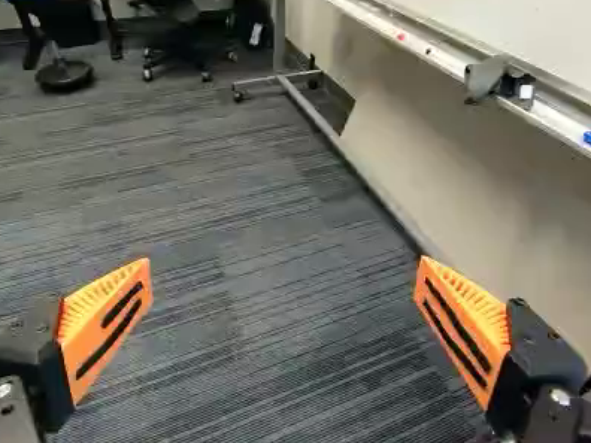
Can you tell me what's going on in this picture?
A gripper with two orange fingers is held over a striped grey carpet in an office-like room, beside a whiteboard on a wheeled frame.
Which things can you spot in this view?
I can see two orange gripper fingers, a dark striped carpet, a whiteboard with a tray holding a few small items, a metal frame on casters, and the bases of some chairs.
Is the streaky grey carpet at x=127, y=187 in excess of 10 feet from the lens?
no
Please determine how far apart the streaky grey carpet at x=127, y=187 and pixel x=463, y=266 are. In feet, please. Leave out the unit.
4.3
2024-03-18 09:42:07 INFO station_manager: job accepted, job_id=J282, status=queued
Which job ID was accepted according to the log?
J282
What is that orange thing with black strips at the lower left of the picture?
It's one of the gripper's fingers, with a ribbed orange body.
